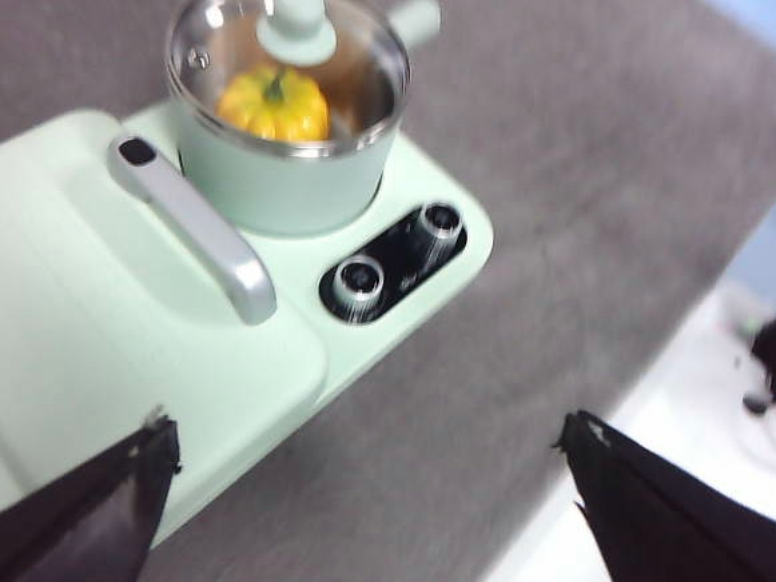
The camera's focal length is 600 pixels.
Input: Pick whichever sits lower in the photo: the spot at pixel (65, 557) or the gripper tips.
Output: In the photo, the spot at pixel (65, 557) appears lower than the gripper tips.
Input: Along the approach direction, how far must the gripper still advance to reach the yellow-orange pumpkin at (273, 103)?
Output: Approx. 12.9 inches.
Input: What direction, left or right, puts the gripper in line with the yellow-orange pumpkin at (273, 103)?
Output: It's left for the yellow-orange pumpkin at (273, 103).
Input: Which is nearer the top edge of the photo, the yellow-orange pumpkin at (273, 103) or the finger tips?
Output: The yellow-orange pumpkin at (273, 103) is nearer the top of the photo than the finger tips.
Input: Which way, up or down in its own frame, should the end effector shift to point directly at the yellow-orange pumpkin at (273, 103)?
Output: You'd move up.
